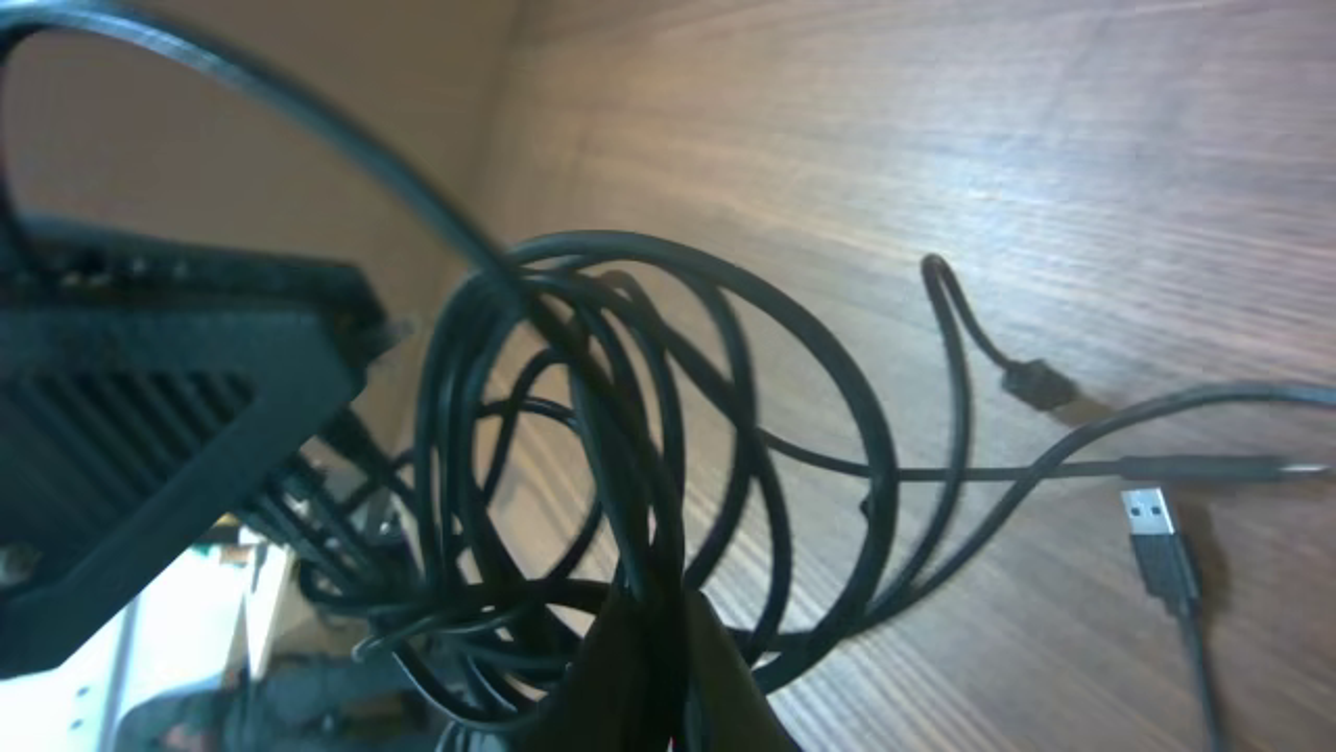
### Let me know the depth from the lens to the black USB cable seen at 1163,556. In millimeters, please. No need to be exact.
It's about 186 millimetres away.

